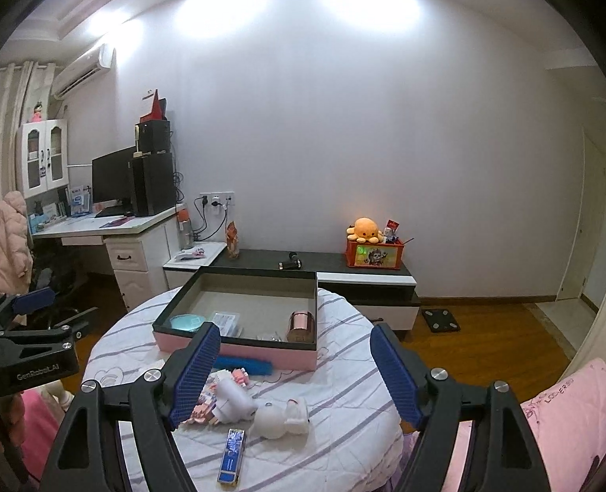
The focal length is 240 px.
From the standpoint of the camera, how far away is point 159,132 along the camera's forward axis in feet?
3.808

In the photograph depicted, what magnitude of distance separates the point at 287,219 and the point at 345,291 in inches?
22.93

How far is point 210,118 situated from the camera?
132.1 cm

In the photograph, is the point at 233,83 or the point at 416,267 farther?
the point at 416,267

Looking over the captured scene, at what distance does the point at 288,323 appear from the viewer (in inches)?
16.17

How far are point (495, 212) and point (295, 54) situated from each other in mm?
1772

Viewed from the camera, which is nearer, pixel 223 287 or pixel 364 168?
pixel 223 287

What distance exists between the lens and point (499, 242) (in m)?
1.494

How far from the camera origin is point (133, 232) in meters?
1.031

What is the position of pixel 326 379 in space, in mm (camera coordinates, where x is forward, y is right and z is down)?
(325, 36, 199)

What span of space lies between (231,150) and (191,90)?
21.35 inches

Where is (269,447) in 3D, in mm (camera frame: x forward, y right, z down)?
(214, -38, 238)

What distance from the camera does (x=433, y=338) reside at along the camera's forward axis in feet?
4.376

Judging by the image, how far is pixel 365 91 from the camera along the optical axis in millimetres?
1236

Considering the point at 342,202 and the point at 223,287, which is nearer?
the point at 223,287

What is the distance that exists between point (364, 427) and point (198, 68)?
6.143 feet

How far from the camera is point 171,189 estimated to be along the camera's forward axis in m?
1.375
